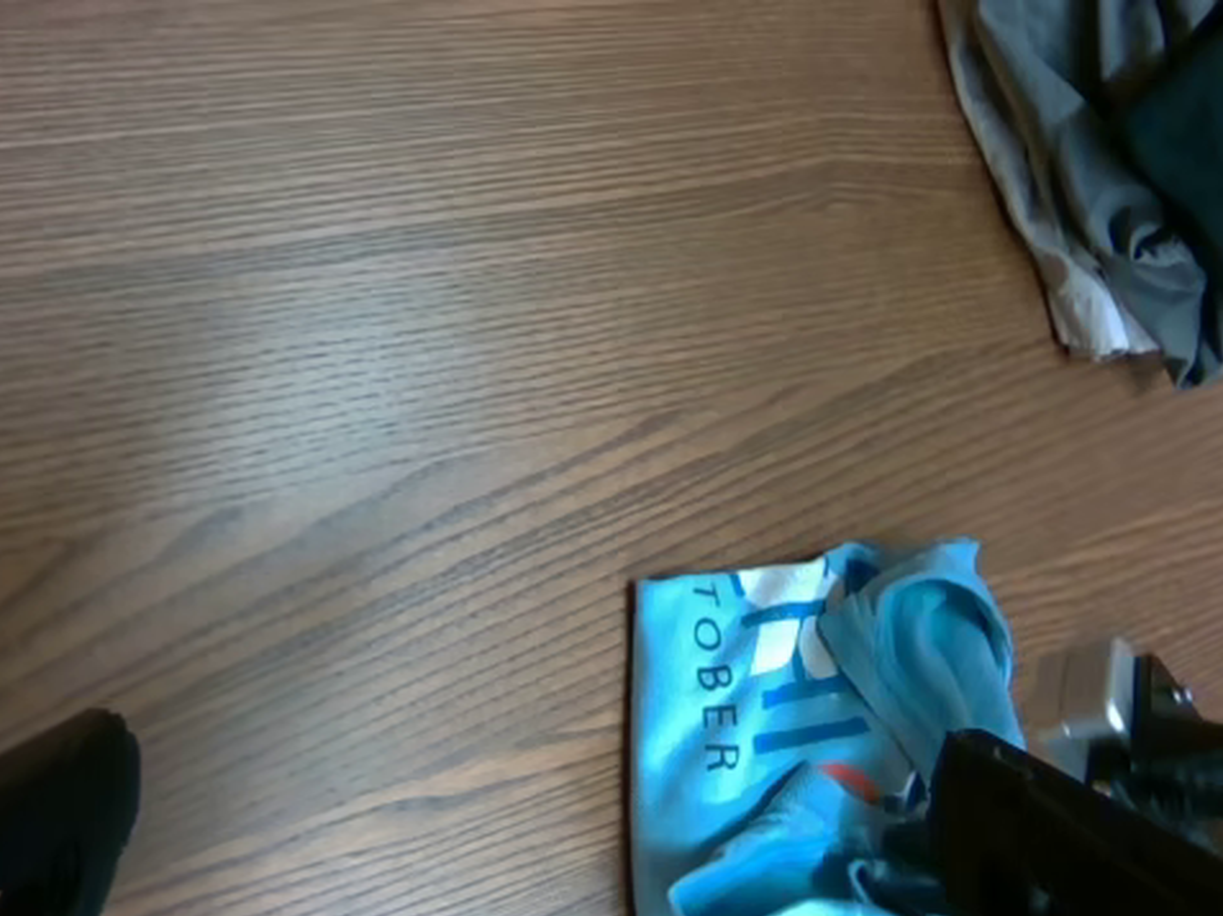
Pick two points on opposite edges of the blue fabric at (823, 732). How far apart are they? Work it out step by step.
Actual span ≈ 16.8 cm
Edges: (630, 738), (1015, 727)
Span in the image = √((1015 - 630)² + (738 - 727)²) = 385 px
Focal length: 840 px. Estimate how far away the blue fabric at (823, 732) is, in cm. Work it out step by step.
Distance from the camera = focal length · actual span / span in the image = 840 · 16.8 / 385 = 36.7 cm
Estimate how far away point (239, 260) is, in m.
0.303
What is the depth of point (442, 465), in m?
0.330
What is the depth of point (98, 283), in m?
0.287
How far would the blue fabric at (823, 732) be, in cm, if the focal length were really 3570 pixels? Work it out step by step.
Distance from the camera = focal length · actual span / span in the image = 3570 · 16.8 / 385 = 155.8 cm
